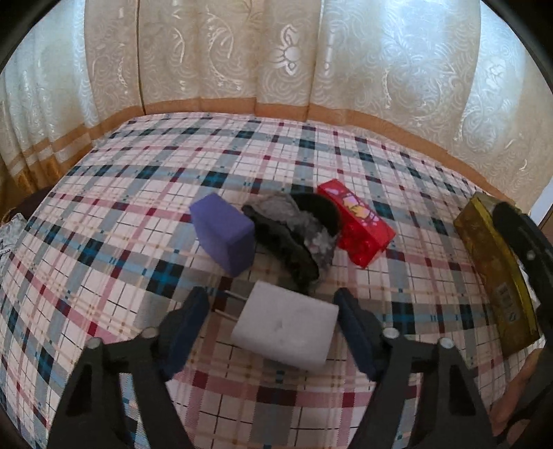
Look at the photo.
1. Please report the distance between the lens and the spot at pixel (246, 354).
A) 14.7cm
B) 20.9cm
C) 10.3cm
C)
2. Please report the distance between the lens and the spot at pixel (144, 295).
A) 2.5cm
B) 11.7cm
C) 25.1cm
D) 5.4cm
B)
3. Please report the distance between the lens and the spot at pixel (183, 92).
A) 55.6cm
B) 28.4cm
B)
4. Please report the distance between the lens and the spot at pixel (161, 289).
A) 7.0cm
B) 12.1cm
B)
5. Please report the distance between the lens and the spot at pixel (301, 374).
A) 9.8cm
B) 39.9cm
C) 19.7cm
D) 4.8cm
A)
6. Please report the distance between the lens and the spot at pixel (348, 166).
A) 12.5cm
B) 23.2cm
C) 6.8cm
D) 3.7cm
B)
